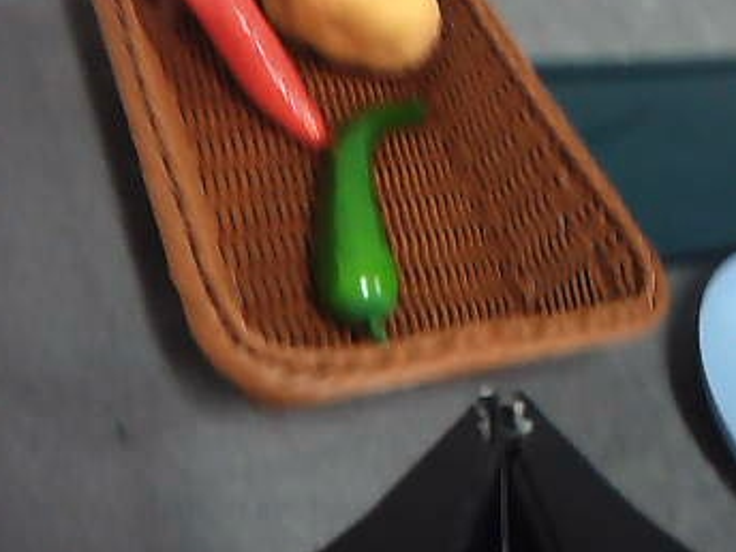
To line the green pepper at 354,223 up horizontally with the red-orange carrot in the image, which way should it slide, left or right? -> left
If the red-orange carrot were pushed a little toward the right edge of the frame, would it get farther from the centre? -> no
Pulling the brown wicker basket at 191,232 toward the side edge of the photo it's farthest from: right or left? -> right
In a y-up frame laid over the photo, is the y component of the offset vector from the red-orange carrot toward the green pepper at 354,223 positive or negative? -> negative
